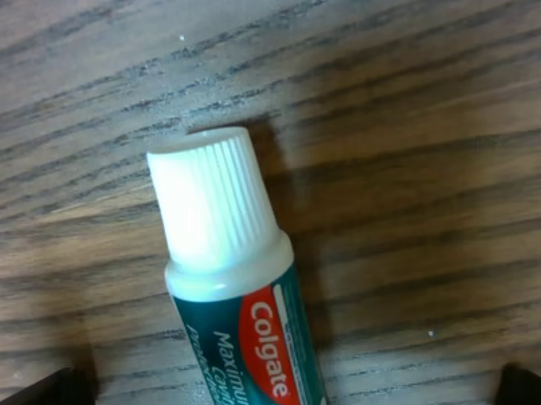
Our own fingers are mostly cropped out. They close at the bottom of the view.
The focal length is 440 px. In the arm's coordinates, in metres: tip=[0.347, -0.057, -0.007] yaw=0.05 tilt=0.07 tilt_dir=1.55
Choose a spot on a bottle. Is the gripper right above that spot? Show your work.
Bottle: pixel (232, 286)
Where the gripper would land: (286, 395)
Offset right in the picture ≈ -0.008 m
Offset up in the picture ≈ 0.035 m
Picture right, in the arm's axes = (cos(yaw), sin(yaw)) = (cos(0.05), sin(0.05)) = (0.999, 0.050)
Picture up, in the arm's axes = (-sin(yaw), cos(yaw)) = (-0.050, 0.999)
Move = offset right × picture right + offset up × picture up = -0.008 × (0.999, 0.050) + 0.035 × (-0.050, 0.999) = (-0.010, 0.035) m
New position = tip + move = (0.347, -0.057) + (-0.010, 0.035) = (0.337, -0.022) m
Length of the move = √((-0.010)² + 0.035²) = 0.036 m
Lined up (within 0.02 m)? 0.036 ≥ 0.02, so no
